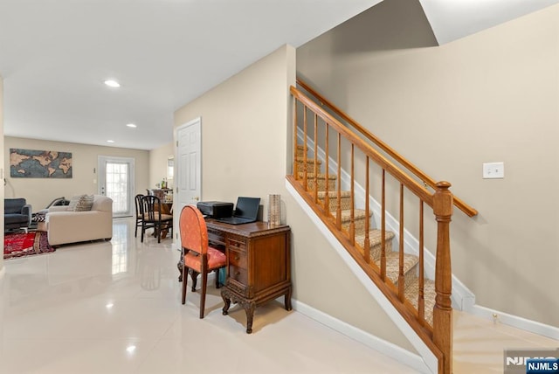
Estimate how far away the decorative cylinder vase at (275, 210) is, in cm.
224.0
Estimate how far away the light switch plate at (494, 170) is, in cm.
197.3
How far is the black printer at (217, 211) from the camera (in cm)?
263.3
